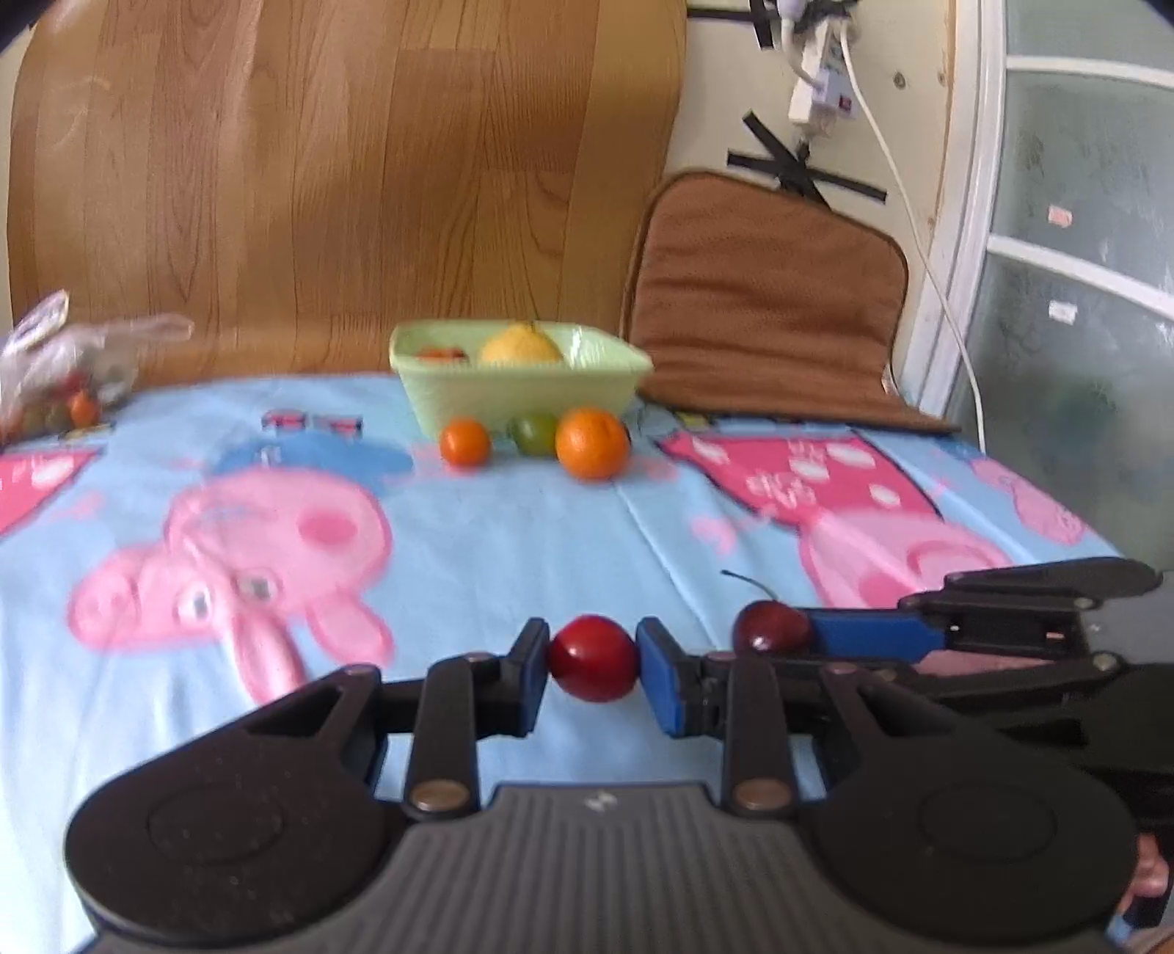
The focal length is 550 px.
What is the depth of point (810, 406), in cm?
46.1
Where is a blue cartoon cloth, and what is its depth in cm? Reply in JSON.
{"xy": [512, 528], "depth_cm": 25.3}
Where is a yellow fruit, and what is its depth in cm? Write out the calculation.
Pixel: (520, 346)
Edges: (483, 346), (554, 343)
Span in the image = sqrt((554 - 483)^2 + (346 - 343)^2) = 71 px
True span ≈ 5.0 cm
Distance = focal length * true span / span in the image = 550 * 5.0 / 71 = 38.7 cm
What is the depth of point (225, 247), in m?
0.387
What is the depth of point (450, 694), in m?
0.089
